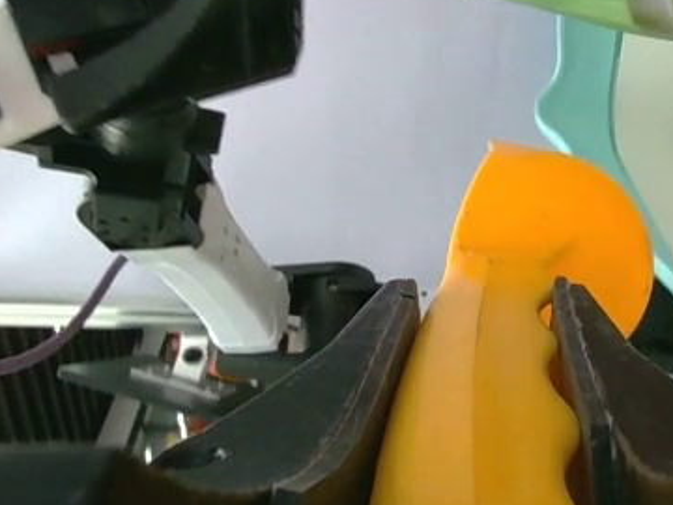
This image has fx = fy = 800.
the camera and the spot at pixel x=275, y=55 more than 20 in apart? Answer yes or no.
no
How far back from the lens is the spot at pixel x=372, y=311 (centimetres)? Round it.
roughly 12 cm
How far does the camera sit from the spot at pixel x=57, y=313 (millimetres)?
roughly 1135 mm
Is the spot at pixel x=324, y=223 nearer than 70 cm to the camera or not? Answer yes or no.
no
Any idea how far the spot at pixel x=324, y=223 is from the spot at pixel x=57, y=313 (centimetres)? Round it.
roughly 38 cm
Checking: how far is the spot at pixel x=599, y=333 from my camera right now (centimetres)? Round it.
roughly 11 cm
